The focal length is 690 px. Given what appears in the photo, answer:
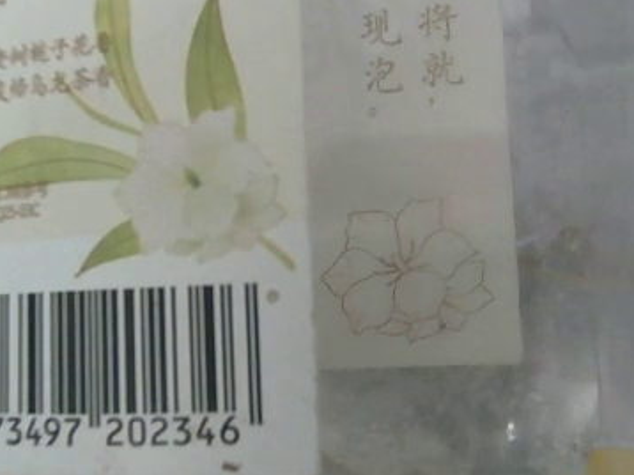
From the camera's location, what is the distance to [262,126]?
6.2cm

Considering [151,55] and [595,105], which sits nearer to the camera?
[151,55]

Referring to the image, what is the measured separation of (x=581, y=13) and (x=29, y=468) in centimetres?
19.7

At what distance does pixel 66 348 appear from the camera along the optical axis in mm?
62

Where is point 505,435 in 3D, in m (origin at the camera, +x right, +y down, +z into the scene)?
(0.046, 0.049, 0.170)

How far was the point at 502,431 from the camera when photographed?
170 millimetres

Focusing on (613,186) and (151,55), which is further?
(613,186)

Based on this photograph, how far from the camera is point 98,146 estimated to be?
0.063 metres

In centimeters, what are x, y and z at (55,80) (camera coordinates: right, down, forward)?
(-2.4, -1.4, 6.4)

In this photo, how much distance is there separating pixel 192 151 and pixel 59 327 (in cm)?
2.0

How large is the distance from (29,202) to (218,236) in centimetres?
1.8

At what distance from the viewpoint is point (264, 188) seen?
0.061 m

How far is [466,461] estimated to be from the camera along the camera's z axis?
170 mm

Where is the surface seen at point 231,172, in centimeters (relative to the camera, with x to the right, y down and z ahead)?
(-0.8, -0.6, 6.2)

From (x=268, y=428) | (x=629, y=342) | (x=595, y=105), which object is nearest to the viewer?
(x=268, y=428)

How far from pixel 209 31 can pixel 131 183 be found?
15mm

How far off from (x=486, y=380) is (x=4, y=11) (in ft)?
0.472

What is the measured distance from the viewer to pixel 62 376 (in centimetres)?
6.2

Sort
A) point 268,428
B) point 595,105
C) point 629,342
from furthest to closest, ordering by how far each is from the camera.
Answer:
point 595,105
point 629,342
point 268,428

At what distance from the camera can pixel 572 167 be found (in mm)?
188

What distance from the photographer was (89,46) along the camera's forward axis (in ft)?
0.209

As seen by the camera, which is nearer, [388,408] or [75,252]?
[75,252]

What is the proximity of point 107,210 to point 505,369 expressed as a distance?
0.135m
